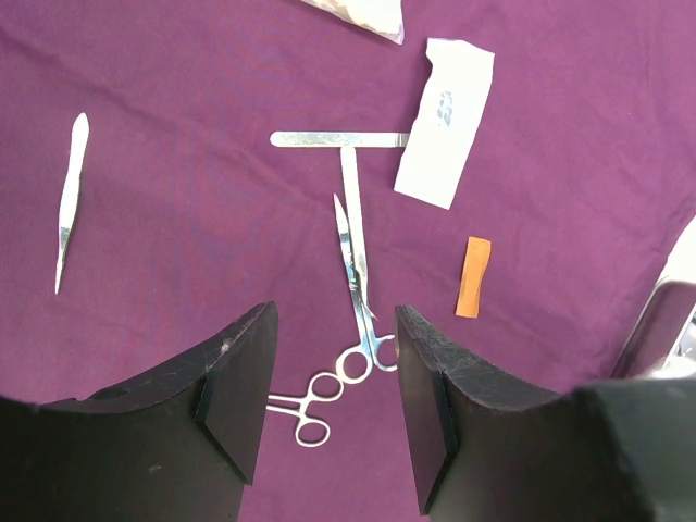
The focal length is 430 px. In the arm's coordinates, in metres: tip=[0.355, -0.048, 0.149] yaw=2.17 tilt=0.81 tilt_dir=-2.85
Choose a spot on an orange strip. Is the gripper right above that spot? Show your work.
Orange strip: at (476, 258)
Going straight down, the gripper lands at: (278, 267)
Offset right in the picture ~ 0.149 m
Offset up in the picture ~ 0.001 m
Picture right, in the arm's axes = (cos(yaw), sin(yaw)) = (cos(2.17), sin(2.17)) = (-0.564, 0.826)
Picture up, in the arm's axes = (-sin(yaw), cos(yaw)) = (-0.826, -0.564)
Move = offset right * picture right + offset up * picture up = 0.149 * (-0.564, 0.826) + 0.001 * (-0.826, -0.564) = (-0.085, 0.123) m
Goal = tip + move = (0.355, -0.048) + (-0.085, 0.123) = (0.270, 0.075) m
Length of the move = sqrt((-0.085)**2 + 0.123**2) = 0.150 m
Lined up (within 0.02 m)? 0.150 >= 0.02, so no
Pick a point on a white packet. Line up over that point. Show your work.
White packet: at (455, 92)
Going straight down, the gripper lands at: (278, 267)
Offset right in the picture ~ 0.119 m
Offset up in the picture ~ 0.116 m
Picture right, in the arm's axes = (cos(yaw), sin(yaw)) = (cos(2.17), sin(2.17)) = (-0.564, 0.826)
Picture up, in the arm's axes = (-sin(yaw), cos(yaw)) = (-0.826, -0.564)
Move = offset right * picture right + offset up * picture up = 0.119 * (-0.564, 0.826) + 0.116 * (-0.826, -0.564) = (-0.163, 0.033) m
Goal = tip + move = (0.355, -0.048) + (-0.163, 0.033) = (0.192, -0.015) m
Length of the move = sqrt((-0.163)**2 + 0.033**2) = 0.166 m
Already lined up (within 0.02 m)? 0.166 >= 0.02, so no
